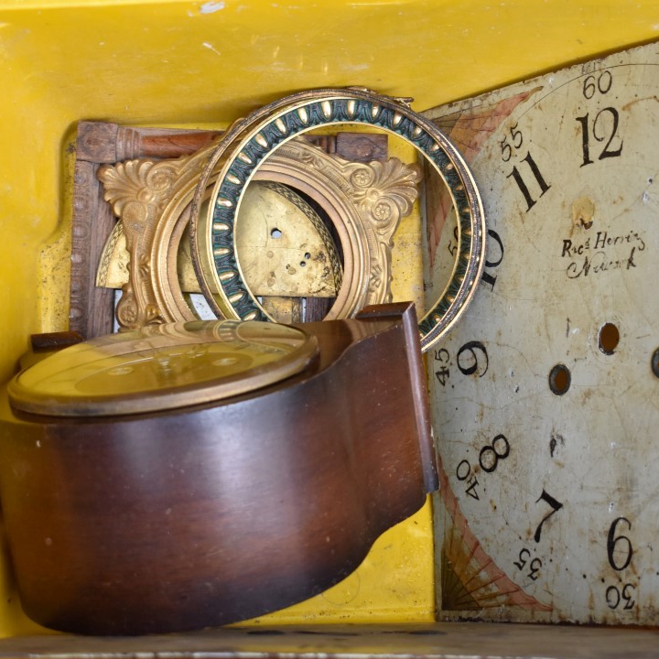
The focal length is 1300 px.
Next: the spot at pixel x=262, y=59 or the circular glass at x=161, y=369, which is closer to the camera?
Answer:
circular glass at x=161, y=369
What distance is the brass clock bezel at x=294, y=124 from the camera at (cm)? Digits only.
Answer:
76
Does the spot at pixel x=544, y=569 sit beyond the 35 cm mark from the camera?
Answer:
yes
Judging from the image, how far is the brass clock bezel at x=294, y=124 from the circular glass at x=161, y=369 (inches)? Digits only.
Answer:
8
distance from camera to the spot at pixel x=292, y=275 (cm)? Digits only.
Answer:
80
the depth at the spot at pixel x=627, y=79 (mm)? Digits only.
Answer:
706
